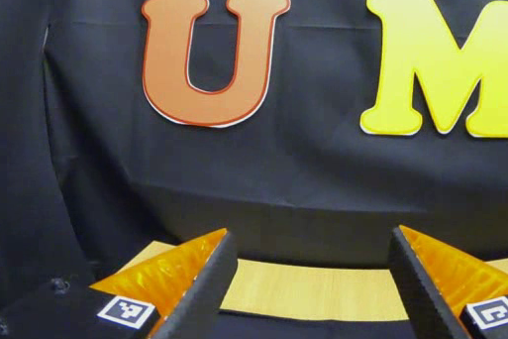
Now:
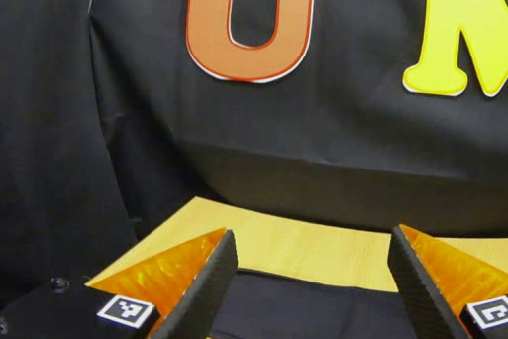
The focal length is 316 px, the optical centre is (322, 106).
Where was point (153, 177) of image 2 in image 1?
[109, 221]
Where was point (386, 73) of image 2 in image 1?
[344, 116]
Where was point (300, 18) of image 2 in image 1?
[259, 63]
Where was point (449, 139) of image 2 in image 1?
[406, 175]
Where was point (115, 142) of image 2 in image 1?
[69, 184]
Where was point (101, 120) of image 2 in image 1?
[55, 160]
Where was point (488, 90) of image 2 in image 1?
[442, 128]
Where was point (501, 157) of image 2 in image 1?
[458, 189]
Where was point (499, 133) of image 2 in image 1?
[454, 167]
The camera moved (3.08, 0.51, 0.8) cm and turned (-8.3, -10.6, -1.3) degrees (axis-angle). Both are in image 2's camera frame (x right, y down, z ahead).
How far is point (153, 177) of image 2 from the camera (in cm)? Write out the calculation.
Match in image 1: (109, 221)
Lens distortion: too large to triangulate
Estimated depth ≈ 72.4 cm
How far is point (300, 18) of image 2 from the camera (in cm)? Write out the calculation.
Match in image 1: (259, 63)
Lens distortion: too large to triangulate
Estimated depth ≈ 56.6 cm
